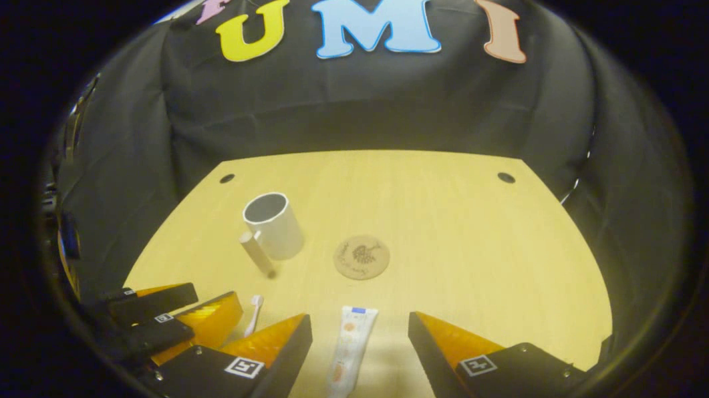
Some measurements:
What's the coaster's width, in cm? Just the number.

9.3

How far back from the lens is the white toothbrush, in cm? Just the number.

28.5

From the camera's point of view, which is nearer: the coaster or the white toothpaste tube?

white toothpaste tube

